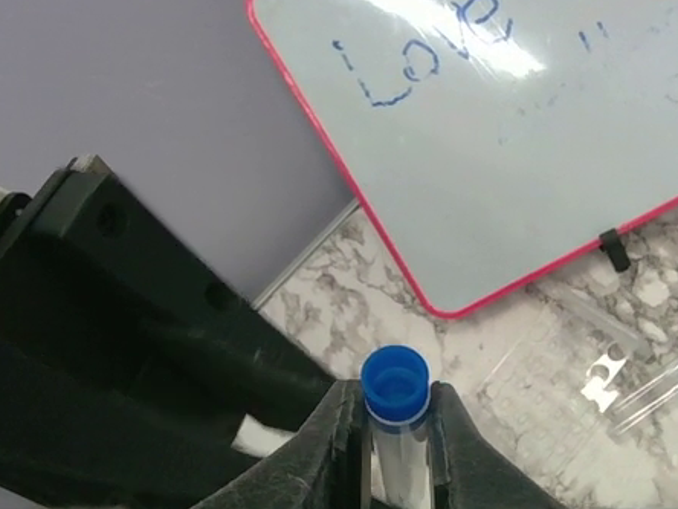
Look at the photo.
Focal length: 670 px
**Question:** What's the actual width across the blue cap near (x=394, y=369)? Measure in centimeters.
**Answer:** 1.2 cm

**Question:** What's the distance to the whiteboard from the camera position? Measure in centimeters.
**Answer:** 47.4 cm

